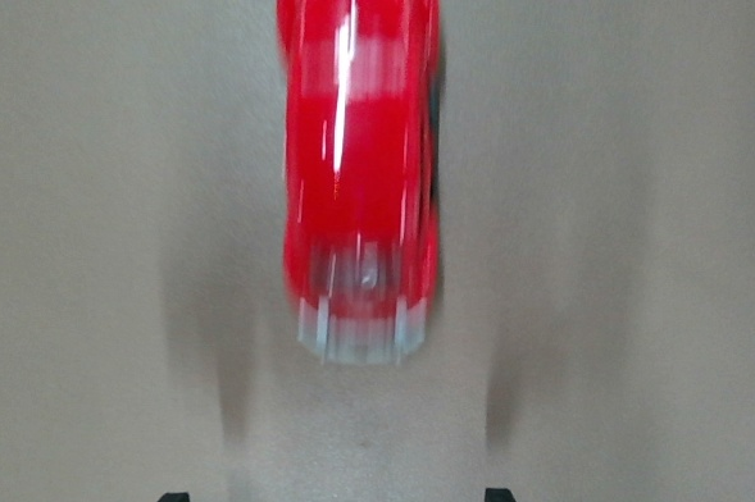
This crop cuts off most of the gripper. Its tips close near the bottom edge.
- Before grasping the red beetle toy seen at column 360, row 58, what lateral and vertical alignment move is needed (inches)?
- Approximately 0.3 inches right and 5.0 inches up.
